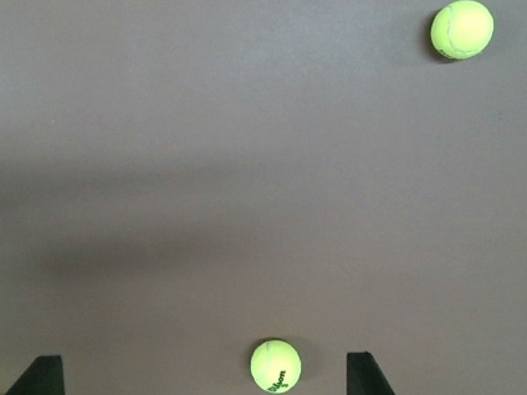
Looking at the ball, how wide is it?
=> 7.1 centimetres
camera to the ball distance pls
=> 63.9 centimetres
